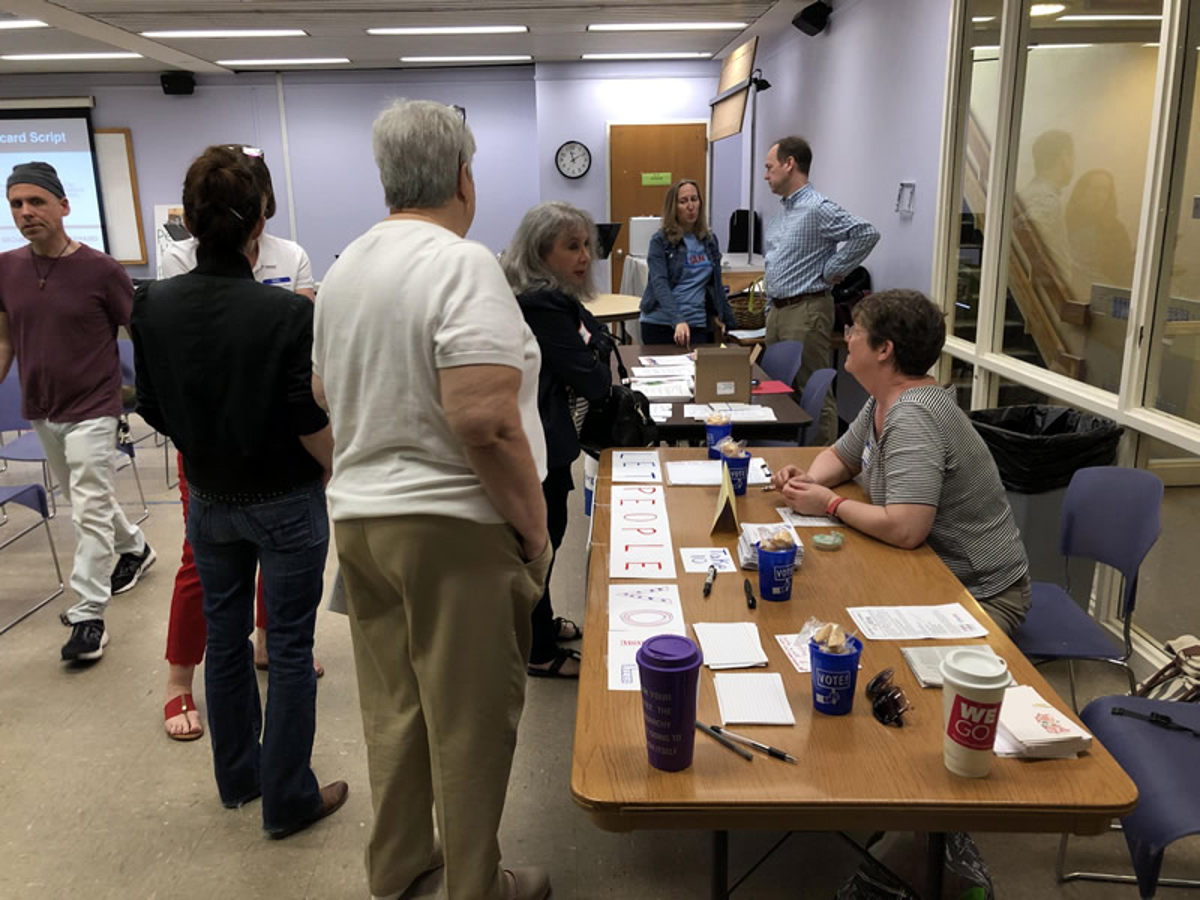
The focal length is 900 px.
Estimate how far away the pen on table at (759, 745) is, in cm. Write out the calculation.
Edge pixels: (712, 729), (796, 761)
Real span: about 13.2 cm
Span in the image = sqrt((796 - 712)^2 + (761 - 729)^2) = 90 px
Distance = focal length * real span / span in the image = 900 * 13.2 / 90 = 132.0 cm
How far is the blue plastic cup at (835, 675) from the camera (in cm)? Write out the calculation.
Edge pixels: (846, 636), (846, 715)
Real span: about 12.1 cm
Span in the image = 715 - 636 = 79 px
Distance = focal length * real span / span in the image = 900 * 12.1 / 79 = 137.8 cm
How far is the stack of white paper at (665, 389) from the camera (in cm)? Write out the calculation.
Edge pixels: (632, 388), (692, 388)
Real span: about 24.1 cm
Span in the image = 692 - 632 = 60 px
Distance = focal length * real span / span in the image = 900 * 24.1 / 60 = 361.5 cm
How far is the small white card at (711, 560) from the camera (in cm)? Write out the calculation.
Edge pixels: (681, 560), (733, 560)
Real span: about 11.5 cm
Span in the image = 733 - 681 = 52 px
Distance = focal length * real span / span in the image = 900 * 11.5 / 52 = 199.0 cm
